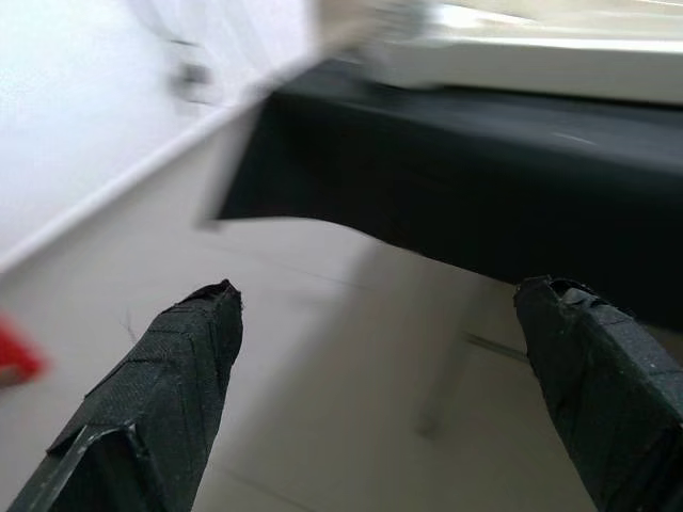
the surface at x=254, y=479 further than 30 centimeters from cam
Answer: yes
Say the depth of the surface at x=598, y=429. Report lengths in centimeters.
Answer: 7.3 centimeters, roughly.
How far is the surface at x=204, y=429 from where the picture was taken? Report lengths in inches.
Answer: About 3.1 inches from the camera.
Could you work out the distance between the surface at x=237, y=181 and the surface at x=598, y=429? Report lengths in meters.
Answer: ~0.346 meters
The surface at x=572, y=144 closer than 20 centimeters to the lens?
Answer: no
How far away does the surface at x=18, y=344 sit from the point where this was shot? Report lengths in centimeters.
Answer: It's 98.8 centimeters away.
